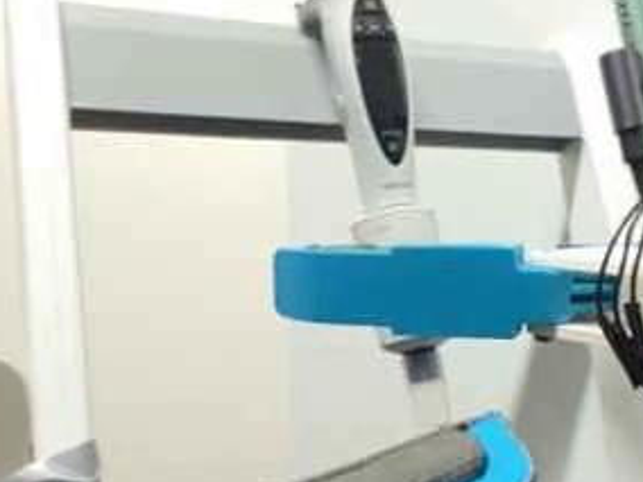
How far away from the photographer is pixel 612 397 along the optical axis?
0.476 m

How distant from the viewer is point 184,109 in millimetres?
428

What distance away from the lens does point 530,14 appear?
1.853ft

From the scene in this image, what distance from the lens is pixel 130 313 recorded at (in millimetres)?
921

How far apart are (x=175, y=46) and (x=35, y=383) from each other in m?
0.159

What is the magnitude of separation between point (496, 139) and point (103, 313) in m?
0.523

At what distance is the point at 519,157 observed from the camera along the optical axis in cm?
57.6

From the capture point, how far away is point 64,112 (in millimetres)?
400

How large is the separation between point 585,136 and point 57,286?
0.276 m

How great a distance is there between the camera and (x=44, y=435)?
13.83 inches

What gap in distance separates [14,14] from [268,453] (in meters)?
0.628

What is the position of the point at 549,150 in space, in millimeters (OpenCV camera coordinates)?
(119, -47, 515)

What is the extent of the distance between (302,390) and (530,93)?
32.0 cm

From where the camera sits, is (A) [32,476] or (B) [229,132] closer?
(A) [32,476]

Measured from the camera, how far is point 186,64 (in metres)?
0.433

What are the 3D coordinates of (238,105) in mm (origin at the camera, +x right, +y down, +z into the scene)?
(-35, -59, 437)

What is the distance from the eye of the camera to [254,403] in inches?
37.66

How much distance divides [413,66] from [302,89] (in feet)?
0.191

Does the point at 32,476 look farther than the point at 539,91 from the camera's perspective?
No

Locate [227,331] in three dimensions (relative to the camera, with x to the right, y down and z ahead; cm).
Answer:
(-9.0, 8.8, 95.4)
